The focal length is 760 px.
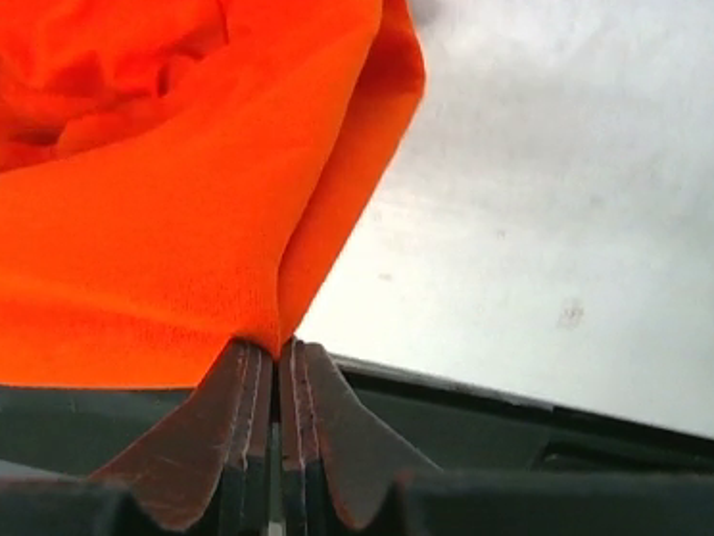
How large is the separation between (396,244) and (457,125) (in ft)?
0.213

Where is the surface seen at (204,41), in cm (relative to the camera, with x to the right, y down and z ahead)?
(-6.0, -8.9, 28.9)

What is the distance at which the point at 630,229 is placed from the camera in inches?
12.96

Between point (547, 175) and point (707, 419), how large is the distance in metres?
0.158

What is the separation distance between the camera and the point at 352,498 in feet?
0.233

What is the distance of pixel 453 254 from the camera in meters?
0.348

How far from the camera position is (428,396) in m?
0.404

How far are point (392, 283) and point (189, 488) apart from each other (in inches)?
11.43

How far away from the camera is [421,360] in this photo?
1.271 ft

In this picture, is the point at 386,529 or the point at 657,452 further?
the point at 657,452

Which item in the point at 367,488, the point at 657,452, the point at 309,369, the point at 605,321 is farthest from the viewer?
the point at 657,452

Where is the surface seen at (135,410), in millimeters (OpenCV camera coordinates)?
(-132, 85, 441)

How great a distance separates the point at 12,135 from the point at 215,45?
0.112 m

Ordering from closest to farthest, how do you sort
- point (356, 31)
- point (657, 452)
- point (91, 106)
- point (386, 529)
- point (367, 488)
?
point (386, 529)
point (367, 488)
point (356, 31)
point (91, 106)
point (657, 452)

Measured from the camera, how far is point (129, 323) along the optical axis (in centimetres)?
16.1

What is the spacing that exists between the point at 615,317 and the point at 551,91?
0.116m

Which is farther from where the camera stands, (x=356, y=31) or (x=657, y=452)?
(x=657, y=452)

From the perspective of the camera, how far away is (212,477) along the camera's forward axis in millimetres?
78

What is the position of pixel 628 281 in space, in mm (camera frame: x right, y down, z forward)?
(118, 6, 344)

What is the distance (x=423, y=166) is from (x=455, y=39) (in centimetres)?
5.6

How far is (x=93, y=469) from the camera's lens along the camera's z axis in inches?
18.97

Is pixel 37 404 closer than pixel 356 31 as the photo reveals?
No

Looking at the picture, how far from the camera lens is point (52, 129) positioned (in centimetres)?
32.2
